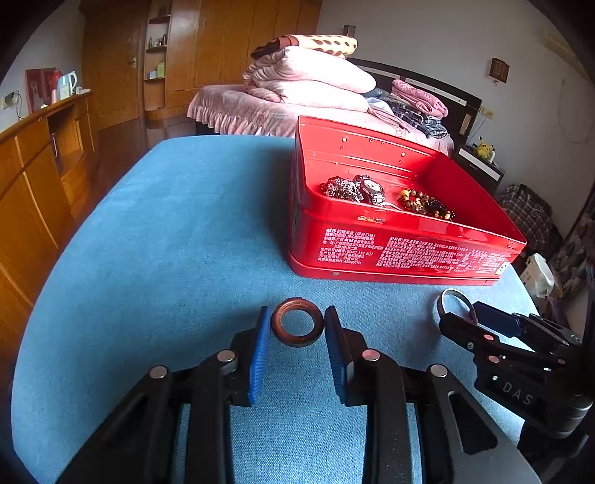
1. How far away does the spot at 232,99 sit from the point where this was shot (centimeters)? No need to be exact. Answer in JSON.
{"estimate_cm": 113}
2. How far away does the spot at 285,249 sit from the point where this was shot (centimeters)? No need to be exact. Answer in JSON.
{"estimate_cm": 19}
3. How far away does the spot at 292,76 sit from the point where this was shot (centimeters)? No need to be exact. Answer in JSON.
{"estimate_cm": 84}
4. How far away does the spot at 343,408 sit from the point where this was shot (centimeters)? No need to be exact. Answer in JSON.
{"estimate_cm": 11}
